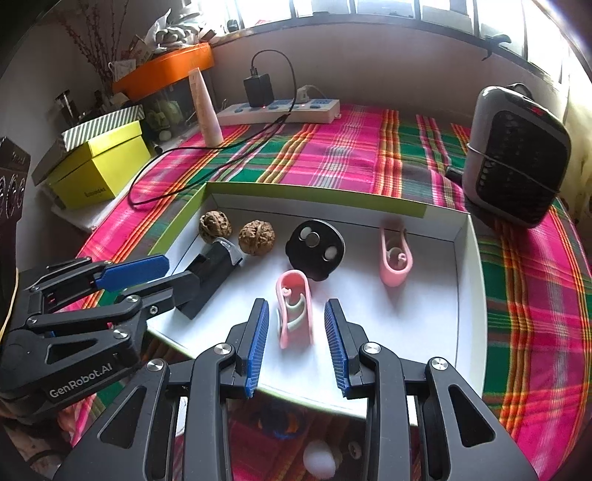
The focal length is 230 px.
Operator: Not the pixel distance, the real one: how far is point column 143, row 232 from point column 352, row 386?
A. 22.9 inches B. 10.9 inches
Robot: B. 10.9 inches
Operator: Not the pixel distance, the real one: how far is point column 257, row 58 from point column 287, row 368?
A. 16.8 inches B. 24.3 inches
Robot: B. 24.3 inches
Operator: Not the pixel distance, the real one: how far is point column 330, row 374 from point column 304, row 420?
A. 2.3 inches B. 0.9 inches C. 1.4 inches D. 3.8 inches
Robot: C. 1.4 inches
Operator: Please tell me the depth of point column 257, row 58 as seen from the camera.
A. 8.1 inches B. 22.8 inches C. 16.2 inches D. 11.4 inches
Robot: C. 16.2 inches
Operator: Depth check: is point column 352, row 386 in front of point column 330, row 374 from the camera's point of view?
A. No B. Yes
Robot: B. Yes
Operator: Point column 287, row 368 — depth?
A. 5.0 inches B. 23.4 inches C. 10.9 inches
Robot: A. 5.0 inches
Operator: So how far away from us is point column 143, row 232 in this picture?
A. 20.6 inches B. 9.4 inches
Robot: B. 9.4 inches
